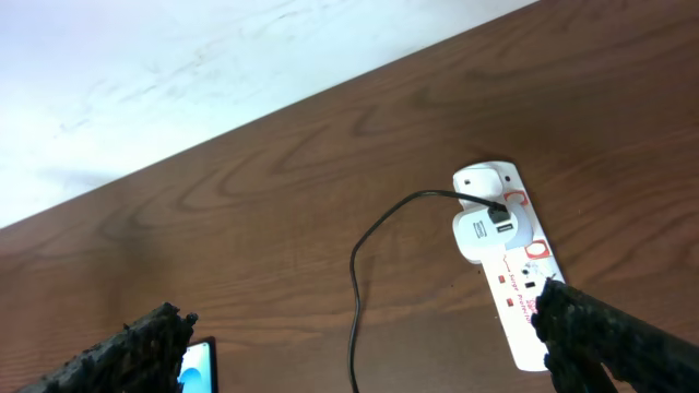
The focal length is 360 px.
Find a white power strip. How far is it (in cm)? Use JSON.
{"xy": [506, 246], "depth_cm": 32.2}
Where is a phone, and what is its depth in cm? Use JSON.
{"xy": [198, 371], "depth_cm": 46.2}
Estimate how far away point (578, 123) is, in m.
0.386
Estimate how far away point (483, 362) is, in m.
0.345
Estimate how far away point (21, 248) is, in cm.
74.8
